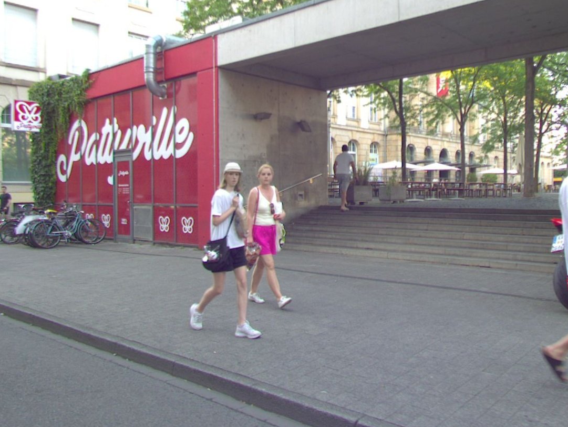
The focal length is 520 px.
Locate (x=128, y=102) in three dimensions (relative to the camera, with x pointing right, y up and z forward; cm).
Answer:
(-434, 305, 1518)

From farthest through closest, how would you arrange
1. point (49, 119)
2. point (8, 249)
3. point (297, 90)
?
point (49, 119) → point (8, 249) → point (297, 90)

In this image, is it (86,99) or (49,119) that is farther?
(49,119)

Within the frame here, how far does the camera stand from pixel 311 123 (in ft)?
48.1

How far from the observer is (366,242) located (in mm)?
11219

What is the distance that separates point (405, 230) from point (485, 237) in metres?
1.93

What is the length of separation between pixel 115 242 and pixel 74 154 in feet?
12.2

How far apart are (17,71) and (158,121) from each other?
18788 millimetres

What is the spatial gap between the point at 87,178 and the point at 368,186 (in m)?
8.85

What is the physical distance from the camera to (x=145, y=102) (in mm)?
14642

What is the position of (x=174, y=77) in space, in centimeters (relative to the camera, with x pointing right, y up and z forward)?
(-275, 335, 1345)

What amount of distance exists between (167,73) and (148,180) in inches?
113

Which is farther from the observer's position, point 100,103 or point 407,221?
point 100,103

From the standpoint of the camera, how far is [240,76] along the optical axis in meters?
12.8

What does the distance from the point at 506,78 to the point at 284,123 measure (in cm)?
2151

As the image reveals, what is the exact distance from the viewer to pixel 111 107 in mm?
15930

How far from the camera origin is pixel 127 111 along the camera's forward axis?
15249 millimetres

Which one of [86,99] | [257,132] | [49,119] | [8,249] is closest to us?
[257,132]

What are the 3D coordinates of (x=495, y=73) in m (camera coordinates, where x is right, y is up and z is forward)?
(12.39, 7.92, 29.39)

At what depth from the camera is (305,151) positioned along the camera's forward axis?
14413 millimetres

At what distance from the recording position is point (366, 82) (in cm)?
1390

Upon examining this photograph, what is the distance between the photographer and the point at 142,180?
1485cm

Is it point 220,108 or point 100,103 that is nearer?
point 220,108
